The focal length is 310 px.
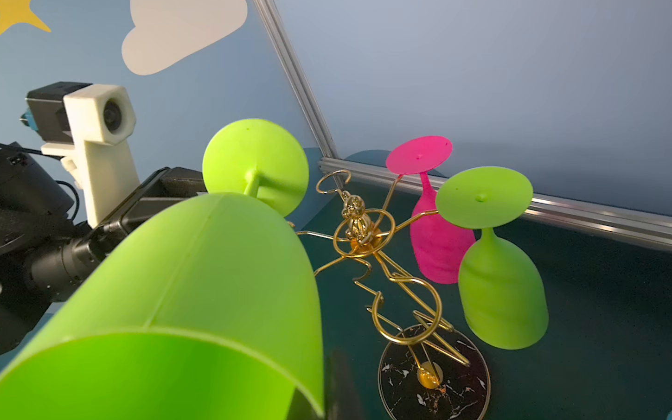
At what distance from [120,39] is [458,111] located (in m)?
0.688

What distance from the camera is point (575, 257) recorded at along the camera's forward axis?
0.544 metres

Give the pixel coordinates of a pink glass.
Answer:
(437, 243)

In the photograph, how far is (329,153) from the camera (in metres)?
0.972

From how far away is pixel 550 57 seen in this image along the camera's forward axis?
442mm

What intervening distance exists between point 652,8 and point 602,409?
43.0 centimetres

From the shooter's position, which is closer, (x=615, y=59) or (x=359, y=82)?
(x=615, y=59)

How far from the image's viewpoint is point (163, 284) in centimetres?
7.0

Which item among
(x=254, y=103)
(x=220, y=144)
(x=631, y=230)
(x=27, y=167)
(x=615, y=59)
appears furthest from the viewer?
(x=254, y=103)

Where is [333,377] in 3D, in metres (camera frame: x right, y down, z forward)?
(-0.001, 0.040, 0.083)

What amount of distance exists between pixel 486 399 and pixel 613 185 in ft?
1.156

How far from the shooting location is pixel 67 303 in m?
0.073

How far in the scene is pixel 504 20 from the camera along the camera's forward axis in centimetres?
44.7

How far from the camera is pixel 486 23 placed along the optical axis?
0.463m

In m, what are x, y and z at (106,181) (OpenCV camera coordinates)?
(-0.153, -0.018, 0.198)

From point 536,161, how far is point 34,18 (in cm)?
91.8

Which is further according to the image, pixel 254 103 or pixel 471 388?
pixel 254 103

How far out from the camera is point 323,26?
0.681 m

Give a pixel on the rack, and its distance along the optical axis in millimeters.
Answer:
(365,232), 315 millimeters
